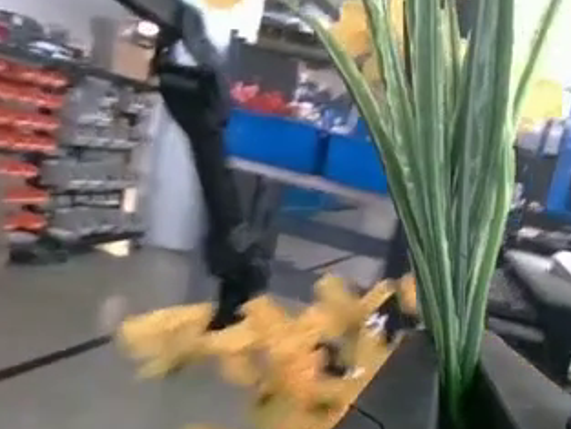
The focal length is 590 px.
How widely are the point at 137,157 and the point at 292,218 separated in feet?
5.114

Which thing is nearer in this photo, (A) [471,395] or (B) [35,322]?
(A) [471,395]

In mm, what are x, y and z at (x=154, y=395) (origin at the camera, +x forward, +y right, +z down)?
(2573, -539, 763)

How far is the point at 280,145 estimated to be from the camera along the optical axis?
2569mm

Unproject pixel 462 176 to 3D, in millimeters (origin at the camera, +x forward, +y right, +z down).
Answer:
(101, 31, -7)

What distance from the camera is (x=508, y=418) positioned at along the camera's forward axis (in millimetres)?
70

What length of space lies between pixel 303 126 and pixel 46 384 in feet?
4.835

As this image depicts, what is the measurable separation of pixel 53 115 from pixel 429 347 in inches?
162.33

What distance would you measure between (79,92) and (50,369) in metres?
1.981

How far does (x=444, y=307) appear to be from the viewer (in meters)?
0.098

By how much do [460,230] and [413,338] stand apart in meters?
0.021

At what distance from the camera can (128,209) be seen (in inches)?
181.94

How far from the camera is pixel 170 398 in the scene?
8.382 feet

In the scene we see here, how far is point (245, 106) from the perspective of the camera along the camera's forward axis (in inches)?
103.79

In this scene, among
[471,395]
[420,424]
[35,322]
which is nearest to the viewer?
[420,424]

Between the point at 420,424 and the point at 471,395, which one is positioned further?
the point at 471,395

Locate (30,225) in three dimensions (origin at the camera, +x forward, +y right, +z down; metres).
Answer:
(3.957, -1.530, 0.080)

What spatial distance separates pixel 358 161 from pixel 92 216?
97.70 inches

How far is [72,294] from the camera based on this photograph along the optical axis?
11.771 ft

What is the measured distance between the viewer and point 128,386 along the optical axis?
2.616m

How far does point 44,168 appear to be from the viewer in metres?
3.961

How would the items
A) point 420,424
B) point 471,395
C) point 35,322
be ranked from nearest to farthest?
point 420,424, point 471,395, point 35,322

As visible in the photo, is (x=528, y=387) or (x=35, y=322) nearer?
(x=528, y=387)
